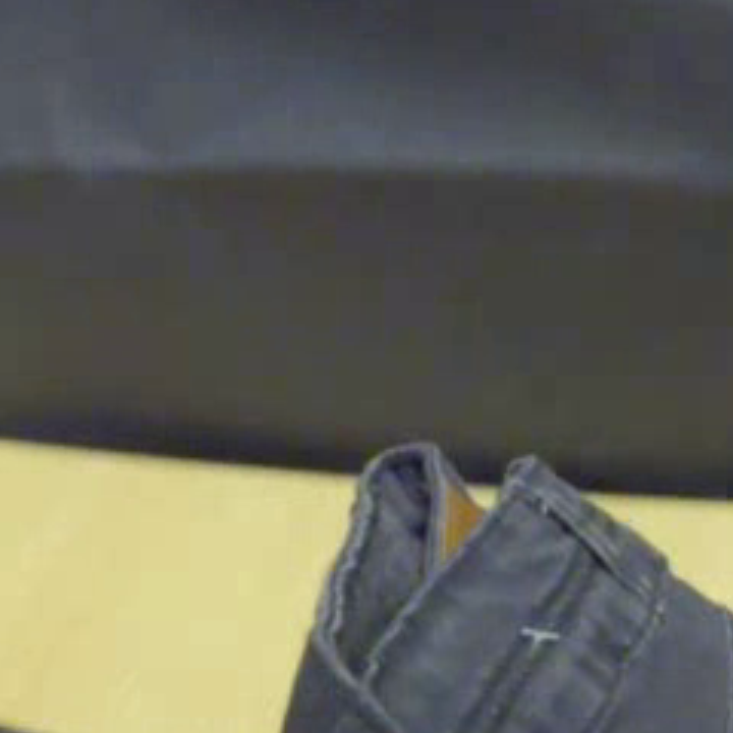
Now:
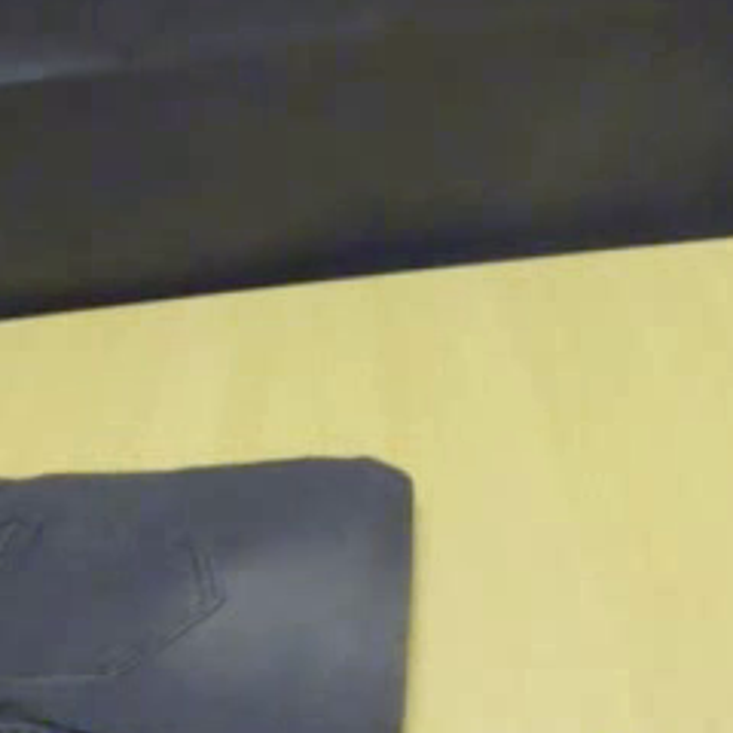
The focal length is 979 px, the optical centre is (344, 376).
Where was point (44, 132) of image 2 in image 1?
[620, 248]
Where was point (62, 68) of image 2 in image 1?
[679, 164]
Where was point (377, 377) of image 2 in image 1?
out of view
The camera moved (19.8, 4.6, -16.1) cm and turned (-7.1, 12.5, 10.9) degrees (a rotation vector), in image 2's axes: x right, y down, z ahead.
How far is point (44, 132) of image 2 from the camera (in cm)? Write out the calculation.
Same point in image 1: (620, 248)
Lens distortion: too large to triangulate
Depth ≈ 57.5 cm
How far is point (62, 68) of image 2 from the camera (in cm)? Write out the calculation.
Same point in image 1: (679, 164)
Lens distortion: too large to triangulate
Depth ≈ 54.5 cm
